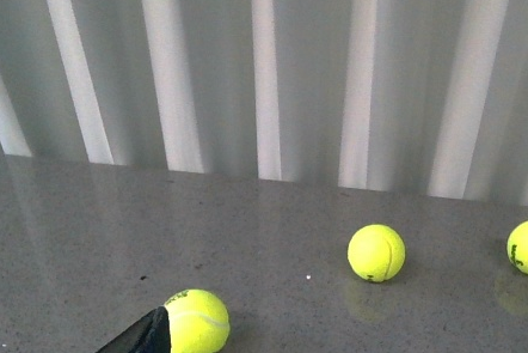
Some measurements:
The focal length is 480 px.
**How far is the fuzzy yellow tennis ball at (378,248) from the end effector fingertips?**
43.8 centimeters

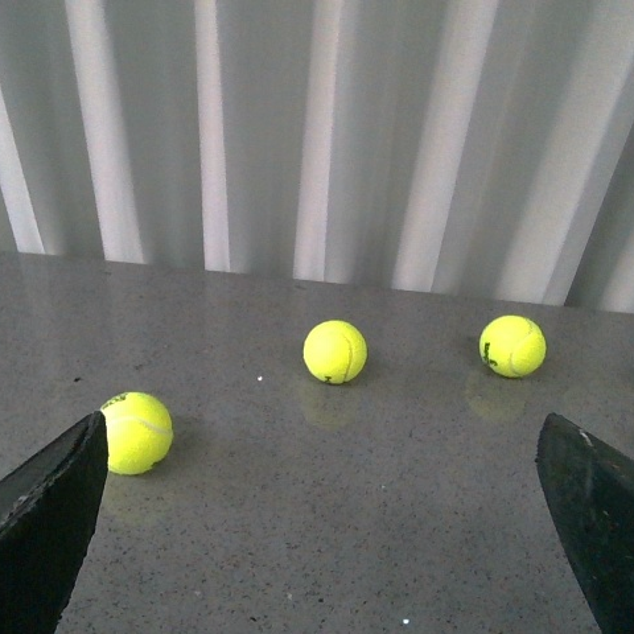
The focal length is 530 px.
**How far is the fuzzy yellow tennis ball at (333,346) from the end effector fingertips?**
43.8 centimeters

